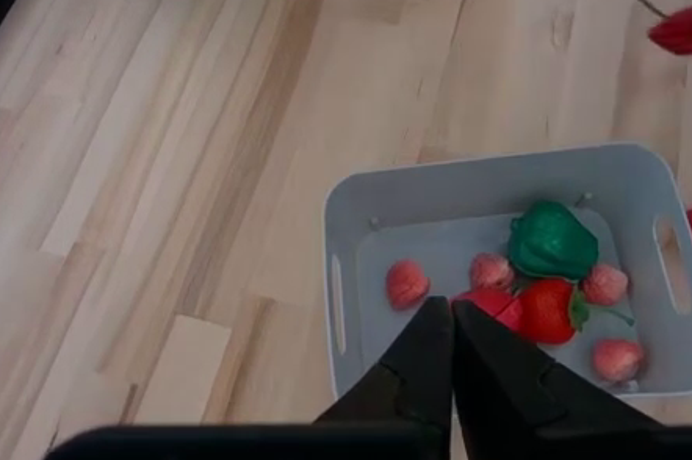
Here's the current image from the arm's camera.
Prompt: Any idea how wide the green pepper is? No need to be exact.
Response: 54 mm

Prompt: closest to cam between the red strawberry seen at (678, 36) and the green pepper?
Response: the red strawberry

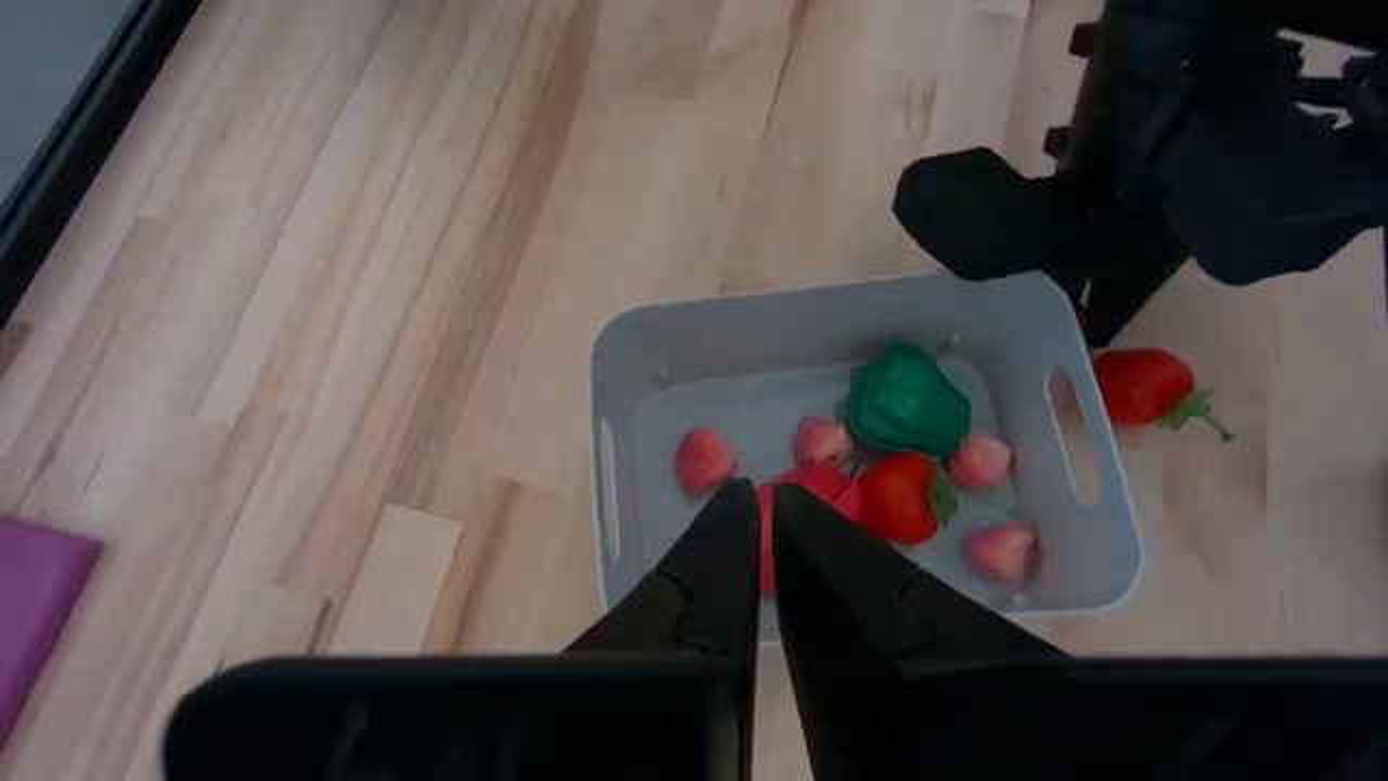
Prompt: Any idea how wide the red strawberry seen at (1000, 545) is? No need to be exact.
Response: 34 mm

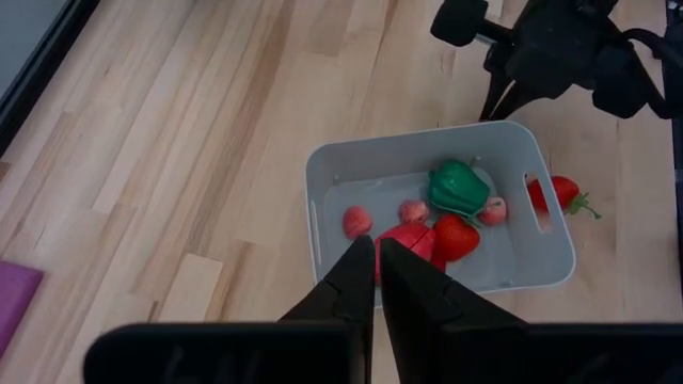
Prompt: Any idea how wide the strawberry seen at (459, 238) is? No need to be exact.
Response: 40 mm

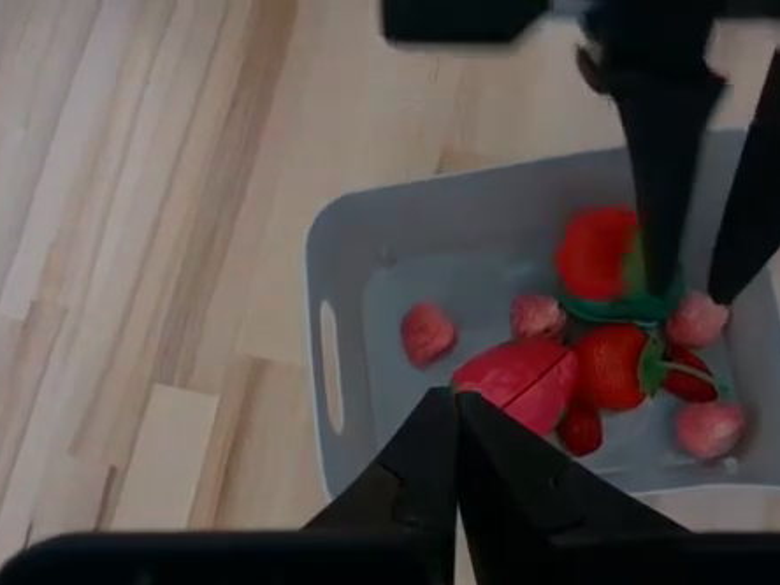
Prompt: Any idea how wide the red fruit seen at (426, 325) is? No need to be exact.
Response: 27 mm

